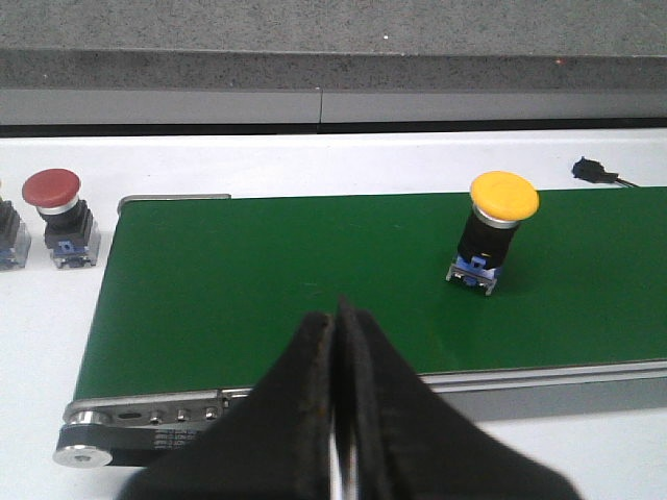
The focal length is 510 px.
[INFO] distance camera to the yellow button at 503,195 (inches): 11.4
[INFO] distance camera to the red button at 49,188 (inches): 14.3
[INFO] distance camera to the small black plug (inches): 20.8
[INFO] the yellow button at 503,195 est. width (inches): 1.4
